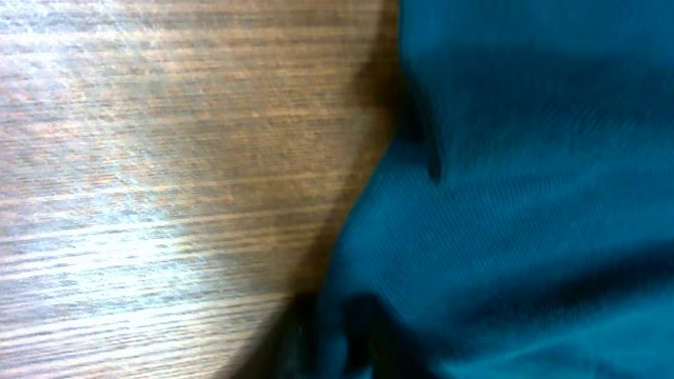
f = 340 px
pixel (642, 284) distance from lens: 10.7 cm
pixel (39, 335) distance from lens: 8.6 cm
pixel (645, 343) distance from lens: 12.6 cm
